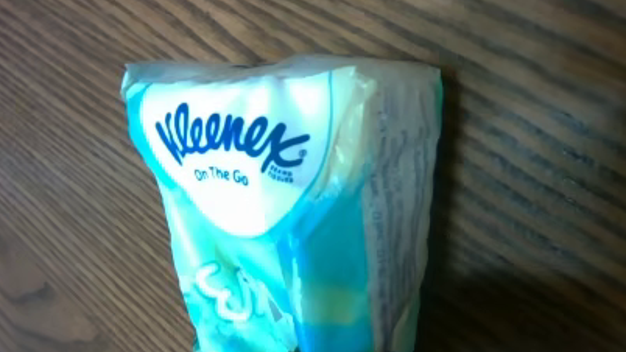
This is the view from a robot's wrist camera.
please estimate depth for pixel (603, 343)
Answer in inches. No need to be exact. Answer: Approximately 3 inches.
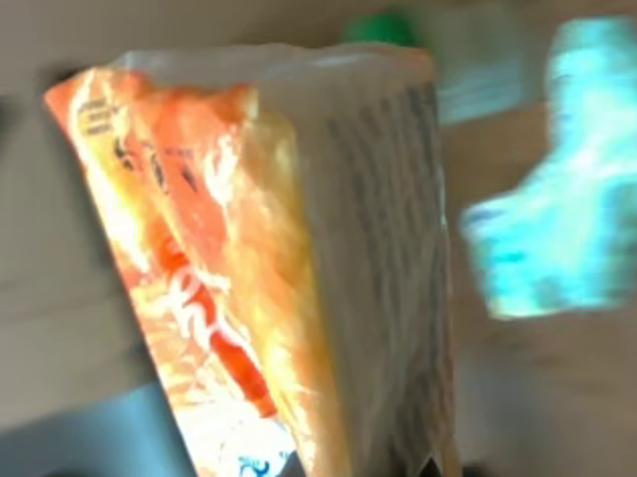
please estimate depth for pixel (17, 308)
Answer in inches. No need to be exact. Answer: Approximately 37 inches.
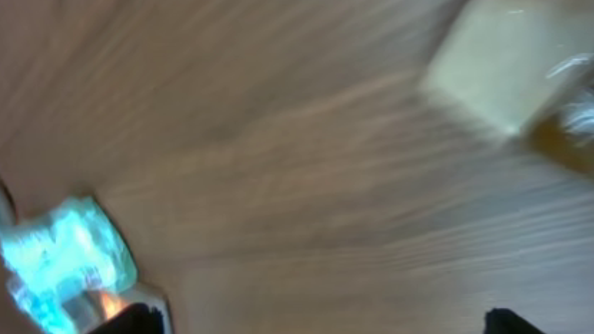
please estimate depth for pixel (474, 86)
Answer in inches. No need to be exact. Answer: Approximately 8 inches.
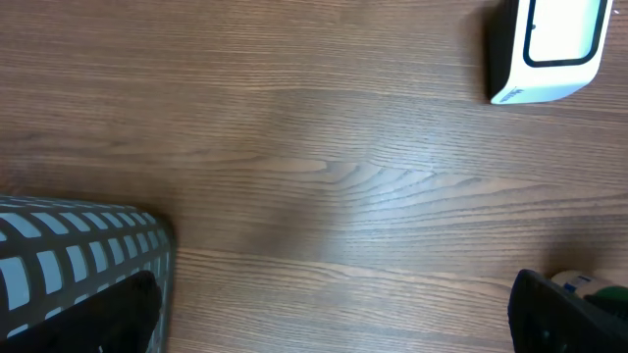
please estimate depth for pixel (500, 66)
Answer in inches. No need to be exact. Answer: Approximately 14 inches.
